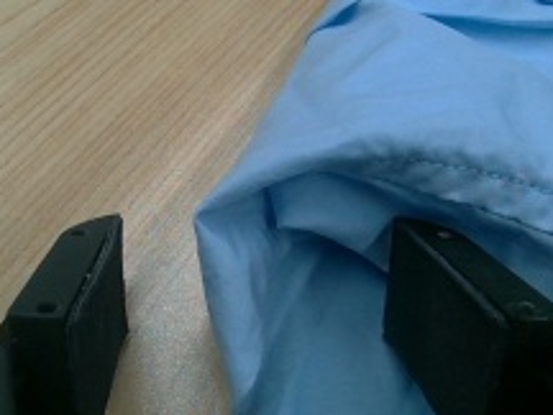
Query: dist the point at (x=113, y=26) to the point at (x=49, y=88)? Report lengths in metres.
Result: About 0.027 metres.
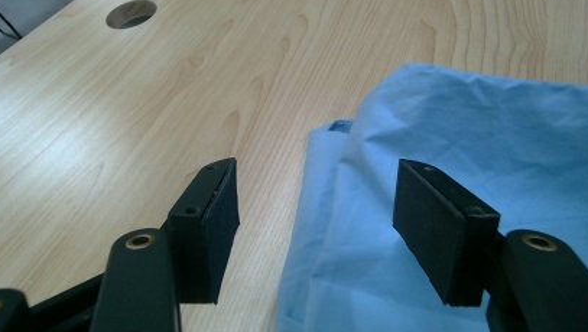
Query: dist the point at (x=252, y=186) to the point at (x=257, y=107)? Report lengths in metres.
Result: About 0.062 metres.
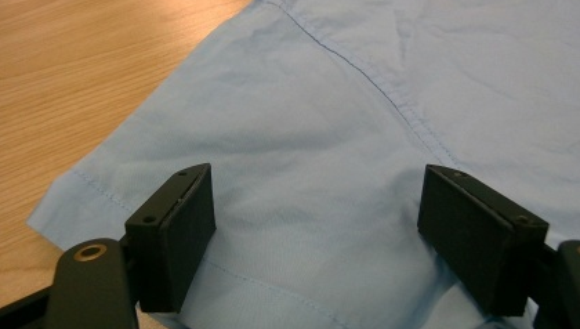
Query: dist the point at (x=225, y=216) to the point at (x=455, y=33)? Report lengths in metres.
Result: About 0.144 metres.
